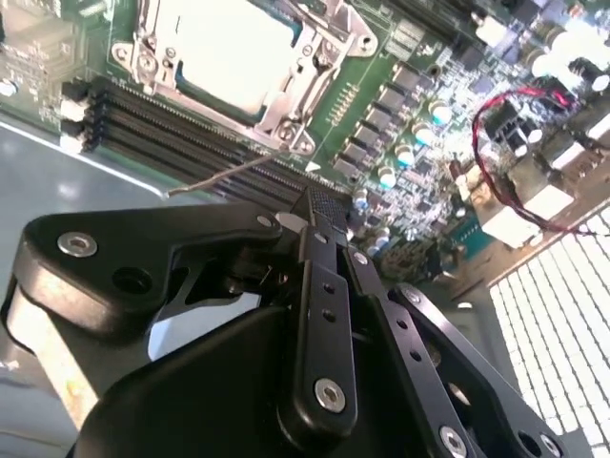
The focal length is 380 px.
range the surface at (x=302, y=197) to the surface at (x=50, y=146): 14.5 cm
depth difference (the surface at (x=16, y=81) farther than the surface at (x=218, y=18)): 3.6 cm
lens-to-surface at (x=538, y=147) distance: 17.7 cm
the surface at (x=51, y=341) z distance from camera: 6.5 cm
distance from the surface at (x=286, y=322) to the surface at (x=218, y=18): 12.6 cm
